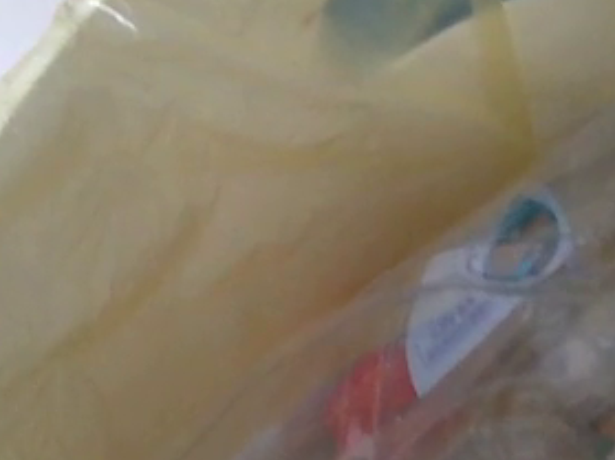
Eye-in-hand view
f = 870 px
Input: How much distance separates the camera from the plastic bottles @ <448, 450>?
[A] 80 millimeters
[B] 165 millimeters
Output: [B]
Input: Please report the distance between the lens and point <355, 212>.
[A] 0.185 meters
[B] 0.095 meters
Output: [A]
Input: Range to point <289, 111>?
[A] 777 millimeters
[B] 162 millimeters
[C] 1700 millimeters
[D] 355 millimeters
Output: [B]
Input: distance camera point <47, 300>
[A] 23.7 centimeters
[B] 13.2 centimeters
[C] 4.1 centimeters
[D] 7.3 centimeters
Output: [B]
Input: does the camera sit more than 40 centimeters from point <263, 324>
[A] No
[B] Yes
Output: [A]
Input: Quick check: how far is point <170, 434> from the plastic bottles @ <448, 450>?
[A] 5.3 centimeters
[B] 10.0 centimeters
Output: [A]
